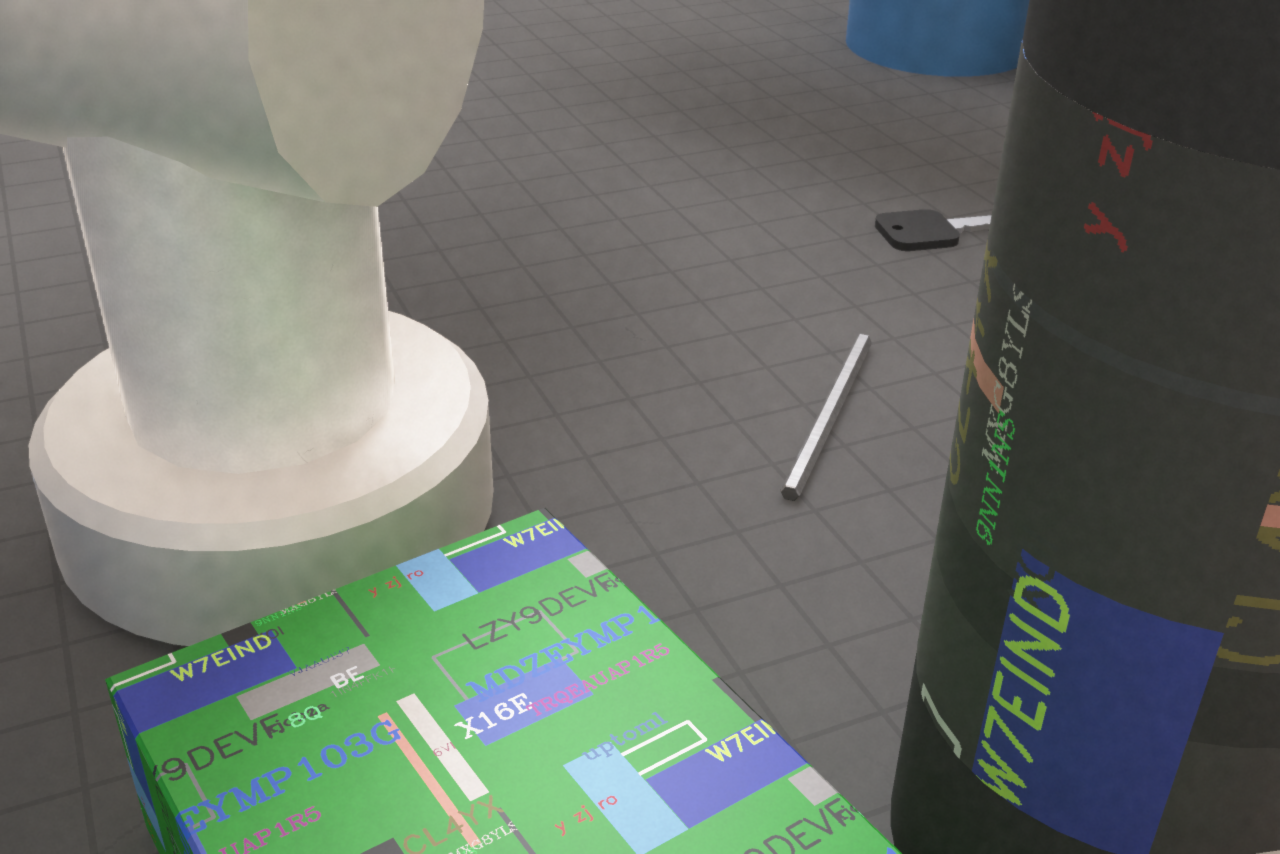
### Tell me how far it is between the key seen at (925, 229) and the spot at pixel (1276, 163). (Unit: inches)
13.0

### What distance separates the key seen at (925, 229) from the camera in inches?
18.6

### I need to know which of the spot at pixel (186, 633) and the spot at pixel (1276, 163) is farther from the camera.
spot at pixel (186, 633)

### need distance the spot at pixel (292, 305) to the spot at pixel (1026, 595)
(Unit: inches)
6.2

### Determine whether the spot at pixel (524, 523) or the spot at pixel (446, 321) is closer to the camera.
spot at pixel (524, 523)

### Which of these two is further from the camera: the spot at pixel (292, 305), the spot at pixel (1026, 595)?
spot at pixel (292, 305)

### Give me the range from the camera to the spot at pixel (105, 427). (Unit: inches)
12.1

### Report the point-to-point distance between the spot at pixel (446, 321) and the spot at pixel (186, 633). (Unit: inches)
6.1

